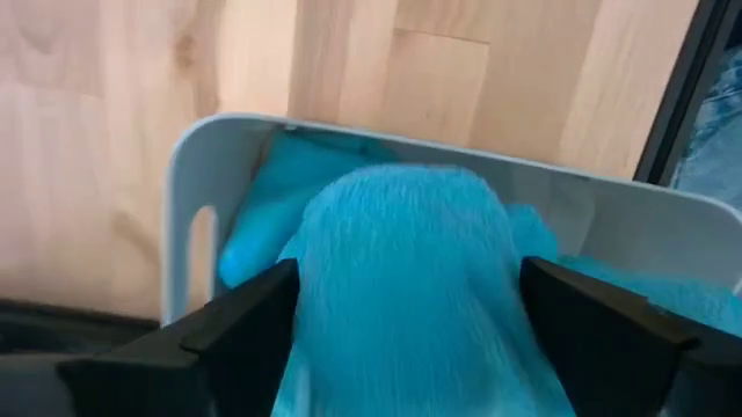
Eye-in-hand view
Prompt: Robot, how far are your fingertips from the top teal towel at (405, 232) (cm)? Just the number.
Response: 1.8

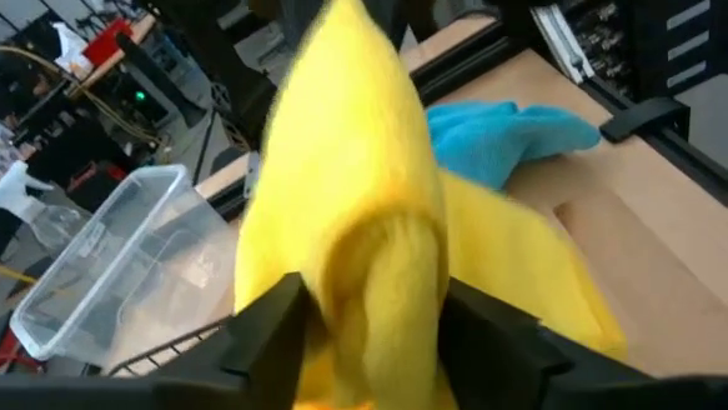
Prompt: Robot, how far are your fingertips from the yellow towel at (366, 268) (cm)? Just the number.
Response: 2.5

